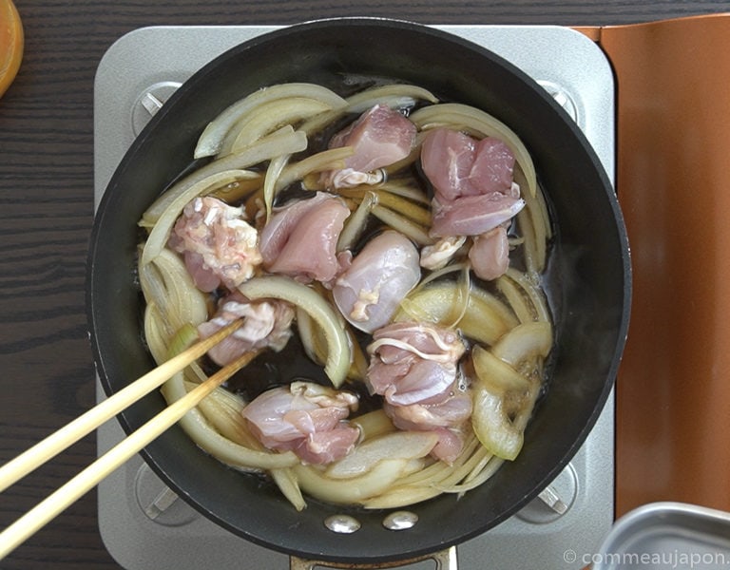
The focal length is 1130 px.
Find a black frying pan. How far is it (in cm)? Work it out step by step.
Location: (570, 277)
Endpoints: (91, 239), (627, 312)
Size in the image = sqrt((627 - 91)^2 + (312 - 239)^2) = 541 px
True size: about 25.9 cm
Depth = focal length * true size / size in the image = 1130 * 25.9 / 541 = 54.1 cm
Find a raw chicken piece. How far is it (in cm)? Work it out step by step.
Location: (421, 382)
Endpoints: (393, 324), (457, 456)
Size in the image = sqrt((457 - 393)^2 + (456 - 324)^2) = 147 px
True size: about 7.1 cm
Depth = focal length * true size / size in the image = 1130 * 7.1 / 147 = 54.6 cm
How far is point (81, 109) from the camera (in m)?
0.603
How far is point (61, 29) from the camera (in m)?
0.604
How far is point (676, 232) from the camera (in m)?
0.549
